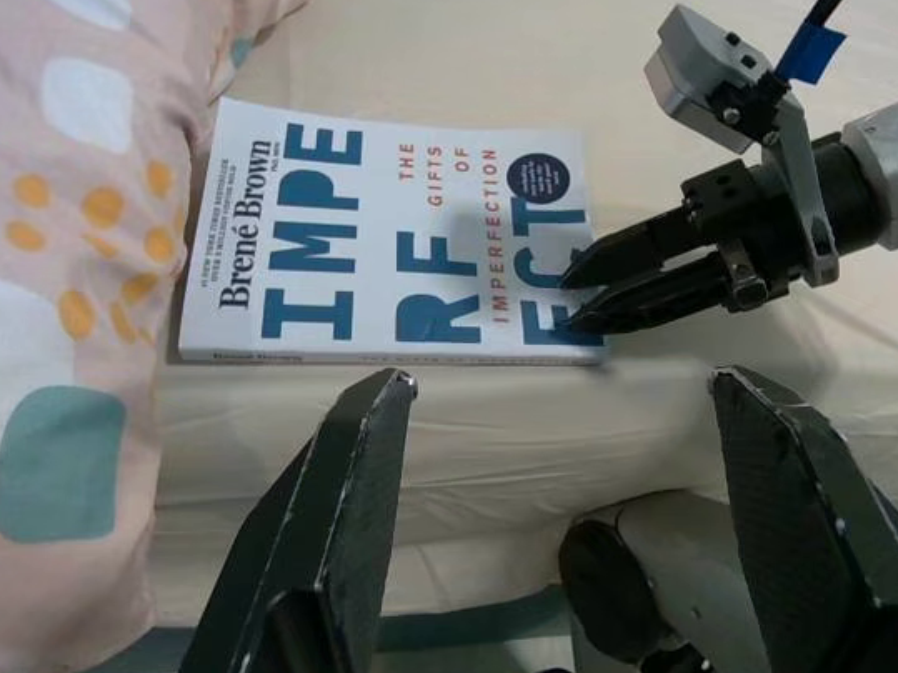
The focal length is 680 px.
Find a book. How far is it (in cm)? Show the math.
Position in the image: (359, 242)
Edges: (196, 229), (591, 232)
Size in the image = √((591 − 196)² + (232 − 229)²) = 395 px
True size ≈ 18.9 cm
Distance from the camera = focal length × true size ÷ size in the image = 680 × 18.9 ÷ 395 = 32.5 cm
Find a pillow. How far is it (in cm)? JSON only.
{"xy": [114, 25], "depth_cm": 27.5}
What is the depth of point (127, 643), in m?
0.234
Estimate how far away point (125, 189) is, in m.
0.252
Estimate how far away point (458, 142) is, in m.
0.377
